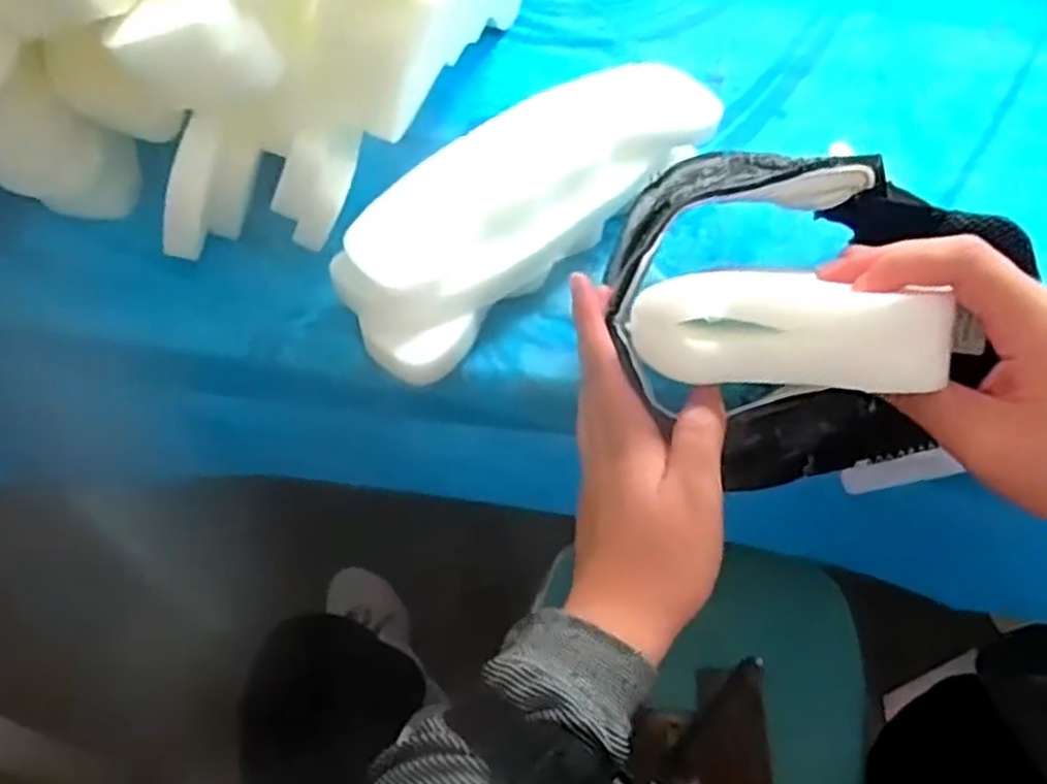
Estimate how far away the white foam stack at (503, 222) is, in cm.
51.8
